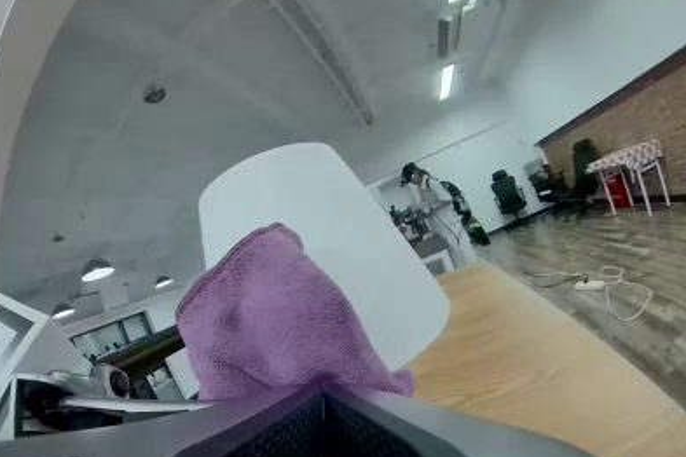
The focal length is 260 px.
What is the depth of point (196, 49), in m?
2.340
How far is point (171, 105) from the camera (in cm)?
297.9
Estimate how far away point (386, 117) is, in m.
5.751
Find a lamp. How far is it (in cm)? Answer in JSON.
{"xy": [98, 269], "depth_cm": 336.0}
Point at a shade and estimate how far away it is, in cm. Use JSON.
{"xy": [302, 185], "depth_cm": 18.3}
